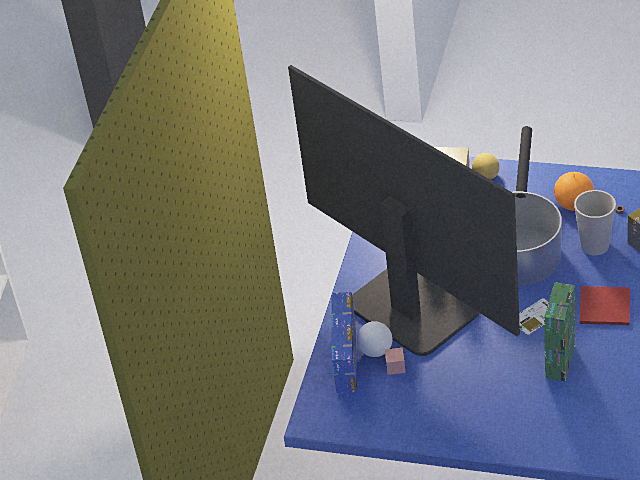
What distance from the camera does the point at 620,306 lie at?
10.782 ft

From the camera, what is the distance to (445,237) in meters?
3.11

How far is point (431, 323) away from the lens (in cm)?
330.2

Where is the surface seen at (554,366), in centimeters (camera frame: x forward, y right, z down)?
(315.6, 42.5, 22.9)

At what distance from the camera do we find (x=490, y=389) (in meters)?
3.18

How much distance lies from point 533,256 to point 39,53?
7.980 ft

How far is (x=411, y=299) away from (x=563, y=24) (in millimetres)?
2076

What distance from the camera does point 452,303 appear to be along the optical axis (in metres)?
3.33

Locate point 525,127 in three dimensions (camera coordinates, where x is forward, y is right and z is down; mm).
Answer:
(3511, 415, -227)

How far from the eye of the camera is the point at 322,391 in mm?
3219

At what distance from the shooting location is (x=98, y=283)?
9.722 ft

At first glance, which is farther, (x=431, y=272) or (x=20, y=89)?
(x=20, y=89)

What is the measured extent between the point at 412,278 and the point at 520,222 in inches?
13.15

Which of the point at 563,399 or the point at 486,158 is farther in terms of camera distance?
the point at 486,158

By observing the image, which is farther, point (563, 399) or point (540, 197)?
point (540, 197)

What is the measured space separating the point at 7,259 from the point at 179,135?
1489 millimetres

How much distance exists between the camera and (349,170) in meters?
3.23
